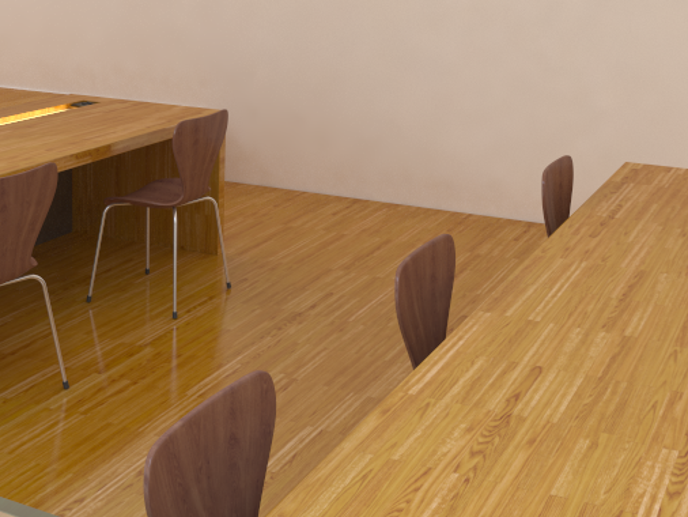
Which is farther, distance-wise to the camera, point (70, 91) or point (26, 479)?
point (70, 91)

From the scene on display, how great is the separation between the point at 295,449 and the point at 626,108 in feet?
9.59

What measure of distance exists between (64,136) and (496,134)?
2335 mm

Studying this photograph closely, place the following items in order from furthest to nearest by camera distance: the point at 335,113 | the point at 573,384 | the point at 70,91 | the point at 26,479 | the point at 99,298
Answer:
the point at 70,91 > the point at 335,113 > the point at 99,298 > the point at 26,479 > the point at 573,384

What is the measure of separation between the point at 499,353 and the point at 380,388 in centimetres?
144

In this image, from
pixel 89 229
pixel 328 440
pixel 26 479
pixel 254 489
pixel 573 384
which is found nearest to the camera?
pixel 254 489

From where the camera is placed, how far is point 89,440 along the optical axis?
324 cm

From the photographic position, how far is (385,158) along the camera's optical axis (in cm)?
602

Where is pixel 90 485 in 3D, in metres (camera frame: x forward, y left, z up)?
(2.99, 0.63, -0.56)

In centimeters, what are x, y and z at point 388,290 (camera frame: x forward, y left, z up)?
(465, -17, -12)

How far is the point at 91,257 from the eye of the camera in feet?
16.1

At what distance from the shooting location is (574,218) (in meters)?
3.35

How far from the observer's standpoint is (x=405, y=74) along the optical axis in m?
5.87

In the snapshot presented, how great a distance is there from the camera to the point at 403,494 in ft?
5.64

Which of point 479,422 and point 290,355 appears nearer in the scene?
point 479,422

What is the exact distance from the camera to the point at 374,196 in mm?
6092

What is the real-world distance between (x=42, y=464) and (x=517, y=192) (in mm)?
3265

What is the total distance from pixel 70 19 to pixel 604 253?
14.2 ft

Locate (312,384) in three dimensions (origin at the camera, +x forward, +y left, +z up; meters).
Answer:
(3.70, 0.10, -0.38)

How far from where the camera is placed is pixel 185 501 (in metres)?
1.70

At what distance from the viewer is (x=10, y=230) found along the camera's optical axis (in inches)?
127

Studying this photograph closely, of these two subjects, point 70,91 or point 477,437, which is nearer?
point 477,437

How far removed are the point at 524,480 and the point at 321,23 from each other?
446 cm
